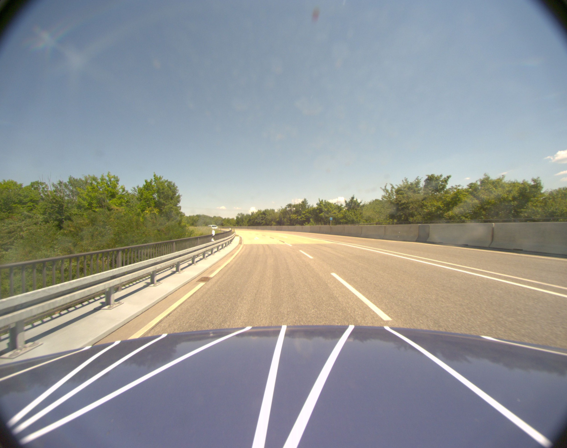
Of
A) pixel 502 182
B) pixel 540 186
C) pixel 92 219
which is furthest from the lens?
pixel 92 219

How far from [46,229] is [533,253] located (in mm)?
45058

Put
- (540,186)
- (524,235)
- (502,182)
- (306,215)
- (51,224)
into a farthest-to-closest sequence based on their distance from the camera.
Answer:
(306,215) → (51,224) → (502,182) → (540,186) → (524,235)

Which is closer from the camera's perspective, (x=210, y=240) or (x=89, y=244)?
(x=210, y=240)

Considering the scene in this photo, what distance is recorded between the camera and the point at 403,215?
2628 centimetres

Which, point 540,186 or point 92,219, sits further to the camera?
point 92,219

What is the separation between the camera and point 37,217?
2946cm

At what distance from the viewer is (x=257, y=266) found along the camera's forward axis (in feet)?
27.2

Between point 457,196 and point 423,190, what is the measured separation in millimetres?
8661

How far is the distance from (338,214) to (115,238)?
3756 centimetres

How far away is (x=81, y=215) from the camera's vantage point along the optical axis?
2889cm

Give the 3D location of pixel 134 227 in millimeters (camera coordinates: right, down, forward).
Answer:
(-18491, 115, 24464)

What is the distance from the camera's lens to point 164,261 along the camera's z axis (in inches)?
213

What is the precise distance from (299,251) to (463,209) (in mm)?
14414

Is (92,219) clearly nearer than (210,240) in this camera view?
No

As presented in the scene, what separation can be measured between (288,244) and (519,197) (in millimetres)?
16189

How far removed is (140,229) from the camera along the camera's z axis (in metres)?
22.7

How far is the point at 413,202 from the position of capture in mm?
21480

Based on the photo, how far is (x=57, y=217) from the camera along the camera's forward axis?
27606 millimetres

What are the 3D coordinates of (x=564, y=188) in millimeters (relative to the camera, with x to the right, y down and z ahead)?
(19651, -2632, 13988)

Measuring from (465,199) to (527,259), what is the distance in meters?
11.6

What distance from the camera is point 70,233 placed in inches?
974

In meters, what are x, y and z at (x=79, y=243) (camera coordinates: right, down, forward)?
(-21.84, 1.83, 21.19)
